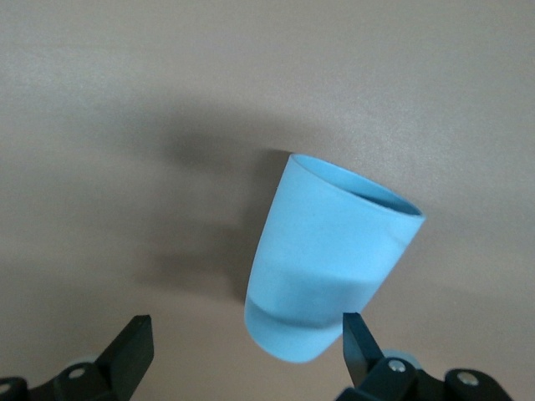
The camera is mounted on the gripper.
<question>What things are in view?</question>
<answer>A blue cup and two black gripper fingers.</answer>
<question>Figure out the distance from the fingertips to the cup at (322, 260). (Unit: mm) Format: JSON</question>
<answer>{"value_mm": 50}</answer>
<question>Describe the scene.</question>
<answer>A light blue cup lies on a plain greyish-beige surface, with its open end towards the top right. Soft dark shadows fall to its left. Two black gripper fingers with screws reach in from the bottom edge.</answer>
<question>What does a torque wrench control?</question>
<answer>How tightly a bolt or nut is turned.</answer>
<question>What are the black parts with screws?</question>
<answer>Gripper fingers.</answer>
